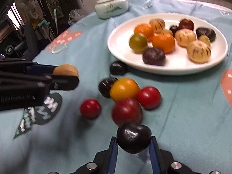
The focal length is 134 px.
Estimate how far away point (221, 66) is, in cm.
20.7
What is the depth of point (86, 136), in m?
0.18
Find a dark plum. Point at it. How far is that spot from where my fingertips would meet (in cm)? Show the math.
Where the fingertips would meet: pixel (135, 143), depth ≈ 12.9 cm
Dark plum: pixel (133, 137), depth ≈ 11.1 cm
Forward = object depth - fingertip depth = 11.1 - 12.9 = -1.8 cm
Right of the fingertips ≈ -0.2 cm
Down from the fingertips ≈ -1.0 cm
Straight-line distance = √(forward² + right² + down²) = √((-1.8)² + (-0.2)² + (-1.0)²) = 2.1 cm
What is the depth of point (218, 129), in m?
0.15
